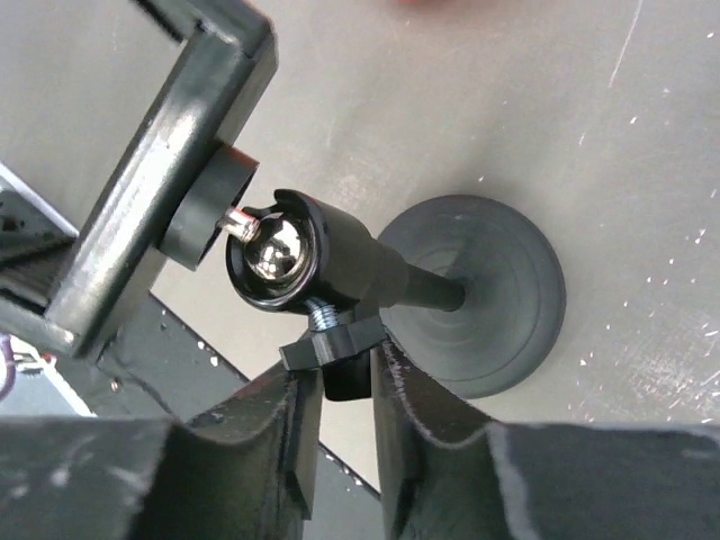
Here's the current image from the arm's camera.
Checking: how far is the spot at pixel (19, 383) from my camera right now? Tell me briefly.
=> Looking through the camera, the spot at pixel (19, 383) is about 411 mm away.
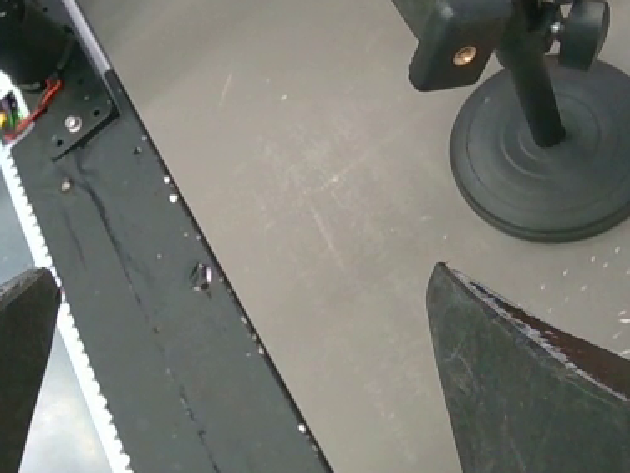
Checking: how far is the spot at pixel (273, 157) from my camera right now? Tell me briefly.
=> Looking through the camera, the spot at pixel (273, 157) is about 454 mm away.
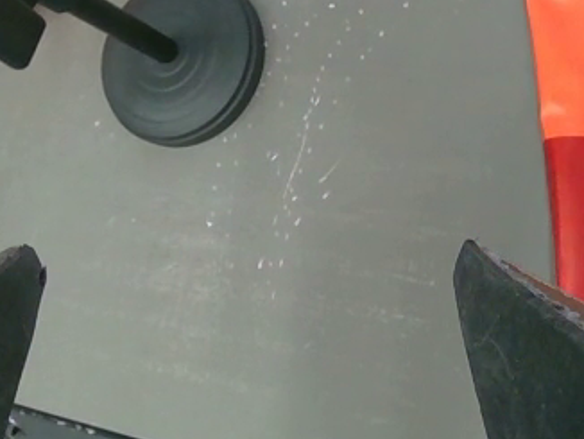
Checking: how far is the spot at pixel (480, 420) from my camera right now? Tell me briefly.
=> Looking through the camera, the spot at pixel (480, 420) is about 360 mm away.
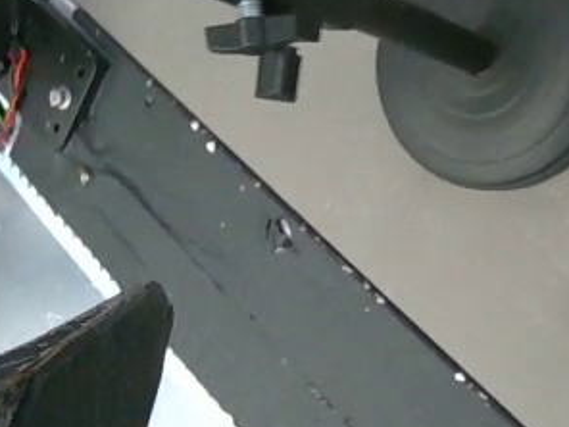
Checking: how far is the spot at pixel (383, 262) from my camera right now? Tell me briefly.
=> Looking through the camera, the spot at pixel (383, 262) is about 363 mm away.
